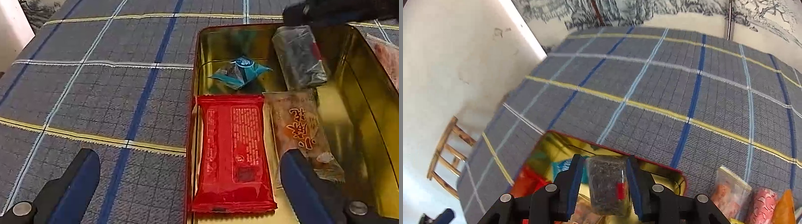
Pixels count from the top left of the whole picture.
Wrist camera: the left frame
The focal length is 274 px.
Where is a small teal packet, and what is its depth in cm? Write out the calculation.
Location: (239, 71)
Opposite edges: (233, 60), (247, 85)
Size in the image = √((247 − 233)² + (85 − 60)²) = 29 px
Real size ≈ 2.9 cm
Distance = focal length × real size / size in the image = 274 × 2.9 / 29 = 27.4 cm
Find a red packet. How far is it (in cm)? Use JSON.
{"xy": [232, 155], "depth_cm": 20.7}
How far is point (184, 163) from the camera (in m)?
0.23
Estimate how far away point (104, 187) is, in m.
0.21
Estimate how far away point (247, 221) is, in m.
0.18
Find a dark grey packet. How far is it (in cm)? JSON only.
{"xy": [301, 60], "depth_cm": 24.6}
